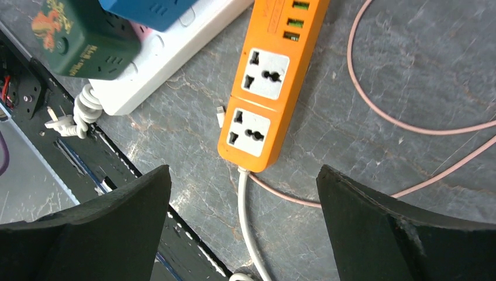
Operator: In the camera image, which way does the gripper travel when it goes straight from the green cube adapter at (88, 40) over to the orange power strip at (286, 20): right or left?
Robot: right
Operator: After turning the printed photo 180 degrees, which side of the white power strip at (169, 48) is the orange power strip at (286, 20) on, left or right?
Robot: left
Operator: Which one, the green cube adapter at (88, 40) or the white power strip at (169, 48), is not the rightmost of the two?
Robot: the green cube adapter
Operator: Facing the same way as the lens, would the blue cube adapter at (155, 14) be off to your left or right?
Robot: left
